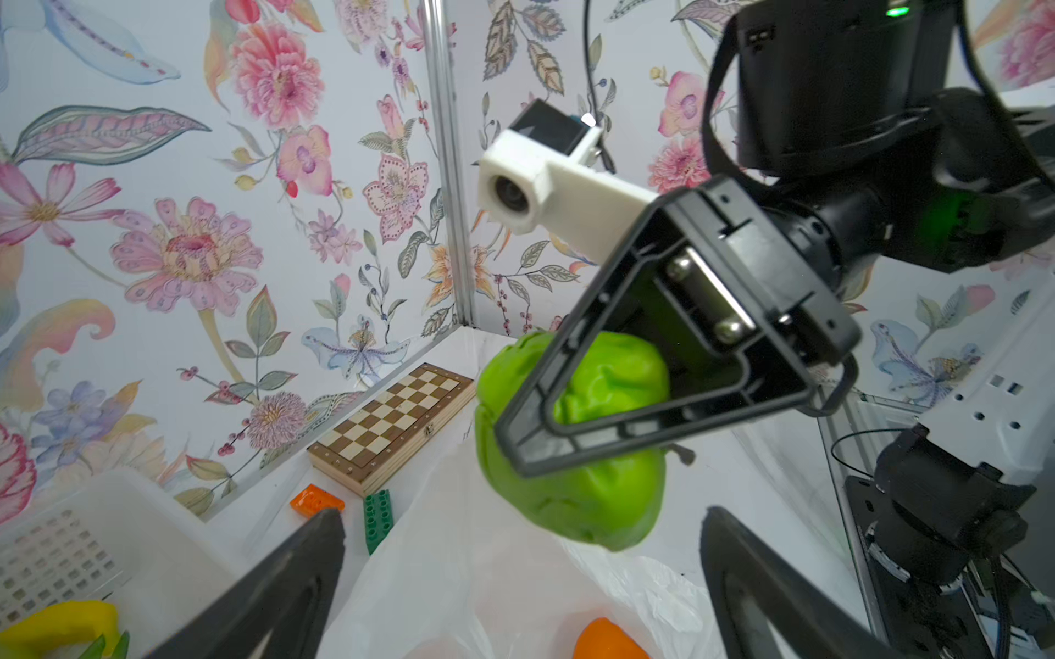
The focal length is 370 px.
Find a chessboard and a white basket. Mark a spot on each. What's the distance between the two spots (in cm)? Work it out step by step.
Chessboard: at (375, 440), depth ≈ 53.6 cm
White basket: at (118, 545), depth ≈ 40.6 cm
Offset in the image plane ≈ 24.2 cm
Depth offset = 53.6 − 40.6 = 13.0 cm
Total distance = √(offset in the image plane² + depth offset²) = √(24.2² + 13.0²) = 27.5 cm
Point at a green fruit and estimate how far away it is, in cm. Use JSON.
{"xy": [599, 502], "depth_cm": 9.9}
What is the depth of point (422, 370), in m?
0.68
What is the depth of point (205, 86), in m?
0.45
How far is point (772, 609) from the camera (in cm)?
6.9
